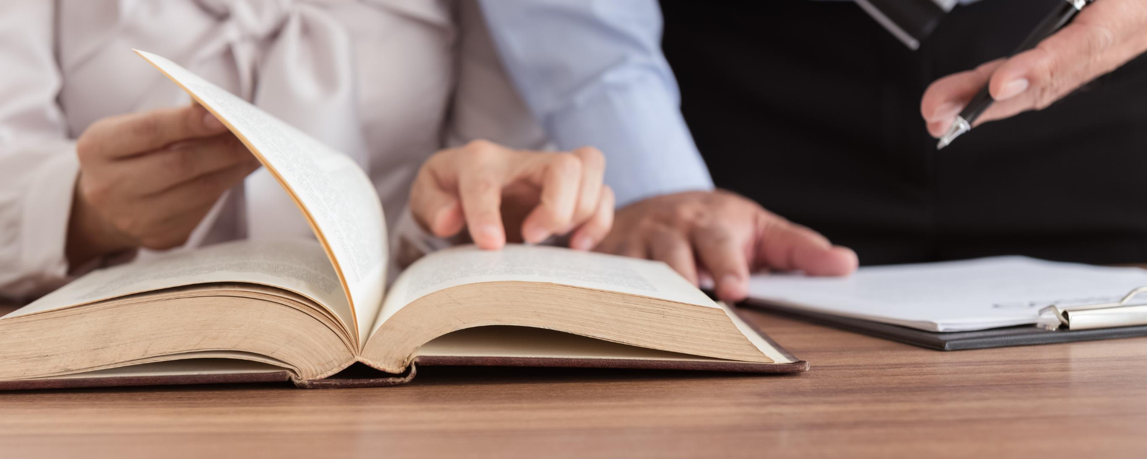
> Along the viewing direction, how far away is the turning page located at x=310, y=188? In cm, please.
35.4
